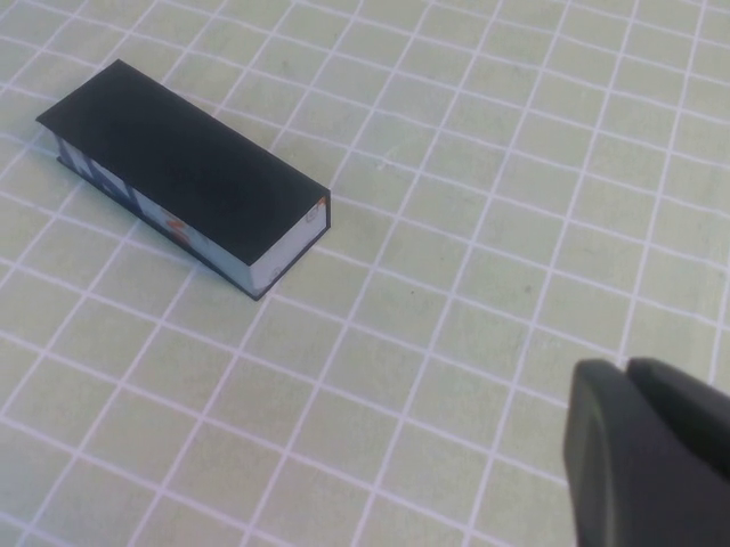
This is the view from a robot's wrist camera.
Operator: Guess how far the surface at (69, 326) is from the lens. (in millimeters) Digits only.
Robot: 373
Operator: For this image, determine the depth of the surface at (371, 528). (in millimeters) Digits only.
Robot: 323
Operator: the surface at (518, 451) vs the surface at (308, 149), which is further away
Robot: surface at (308, 149)
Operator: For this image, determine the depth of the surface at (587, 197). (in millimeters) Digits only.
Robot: 425
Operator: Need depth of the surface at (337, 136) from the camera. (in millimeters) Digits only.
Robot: 446
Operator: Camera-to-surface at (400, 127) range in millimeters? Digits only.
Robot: 451
